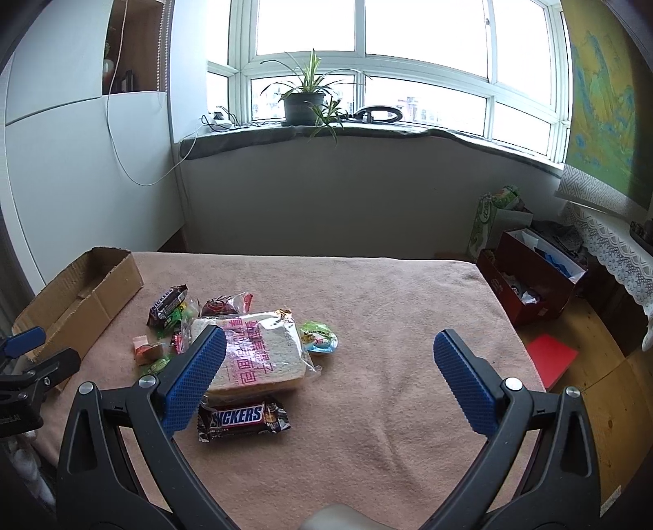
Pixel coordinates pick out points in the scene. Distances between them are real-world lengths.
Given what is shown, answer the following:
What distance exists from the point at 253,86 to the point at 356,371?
1.618 metres

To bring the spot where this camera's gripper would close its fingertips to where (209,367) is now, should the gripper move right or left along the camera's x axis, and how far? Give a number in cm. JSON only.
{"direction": "left", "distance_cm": 5.1}

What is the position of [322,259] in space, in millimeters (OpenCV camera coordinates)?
(-10, 2, 419)

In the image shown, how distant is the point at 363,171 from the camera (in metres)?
0.758

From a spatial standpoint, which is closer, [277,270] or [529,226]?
[277,270]

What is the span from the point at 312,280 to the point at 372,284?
0.088 metres

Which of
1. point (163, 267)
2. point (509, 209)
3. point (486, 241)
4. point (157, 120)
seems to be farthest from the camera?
point (486, 241)

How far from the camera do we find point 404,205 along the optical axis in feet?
2.669

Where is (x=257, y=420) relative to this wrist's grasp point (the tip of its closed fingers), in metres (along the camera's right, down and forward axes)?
(-0.060, 0.101, 0.044)

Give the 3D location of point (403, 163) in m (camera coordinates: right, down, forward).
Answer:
(0.241, -0.299, 0.738)

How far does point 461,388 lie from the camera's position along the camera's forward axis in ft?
0.250

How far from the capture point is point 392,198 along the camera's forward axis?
0.801 m

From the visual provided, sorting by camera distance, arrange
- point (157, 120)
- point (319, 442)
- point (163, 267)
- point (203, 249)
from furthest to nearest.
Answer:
point (203, 249), point (157, 120), point (163, 267), point (319, 442)

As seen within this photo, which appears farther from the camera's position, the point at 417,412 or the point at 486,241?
the point at 486,241

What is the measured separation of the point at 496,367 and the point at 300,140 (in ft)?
2.436

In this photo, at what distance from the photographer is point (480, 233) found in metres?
0.802

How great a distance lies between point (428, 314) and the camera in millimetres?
307

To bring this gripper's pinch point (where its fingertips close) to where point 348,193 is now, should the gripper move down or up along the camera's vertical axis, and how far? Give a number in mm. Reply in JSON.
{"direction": "up", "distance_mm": 244}

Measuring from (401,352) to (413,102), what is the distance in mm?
1523

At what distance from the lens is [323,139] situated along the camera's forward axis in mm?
707

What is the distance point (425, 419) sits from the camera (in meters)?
0.184

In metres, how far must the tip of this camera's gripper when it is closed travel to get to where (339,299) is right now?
0.211

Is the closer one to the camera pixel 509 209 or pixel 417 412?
pixel 417 412

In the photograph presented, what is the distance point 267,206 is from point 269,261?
0.460m

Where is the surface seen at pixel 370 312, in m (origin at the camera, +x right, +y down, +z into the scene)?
(0.055, 0.071, 0.316)

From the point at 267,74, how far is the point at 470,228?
1.378m

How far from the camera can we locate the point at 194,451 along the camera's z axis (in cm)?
14.9
